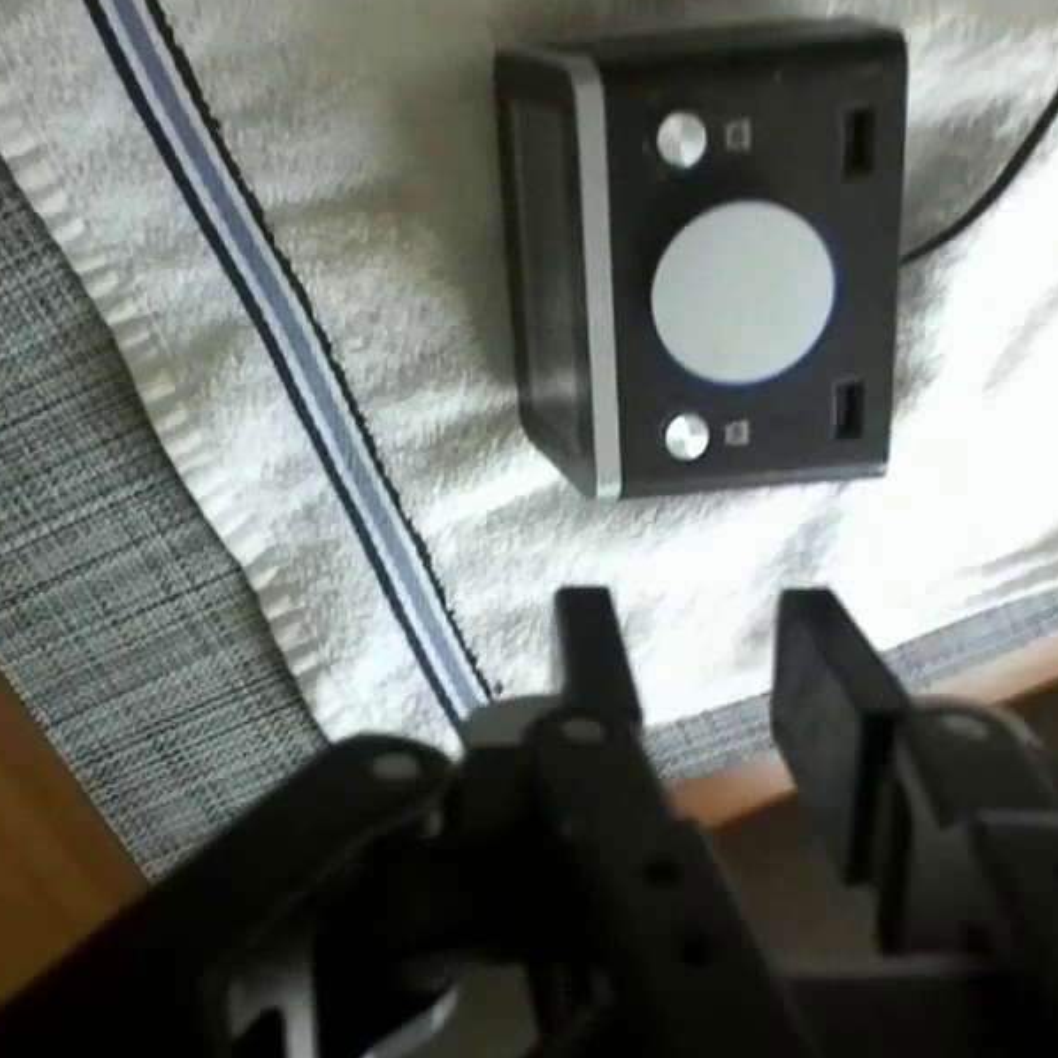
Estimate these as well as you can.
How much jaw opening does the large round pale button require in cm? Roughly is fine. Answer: 4 centimeters
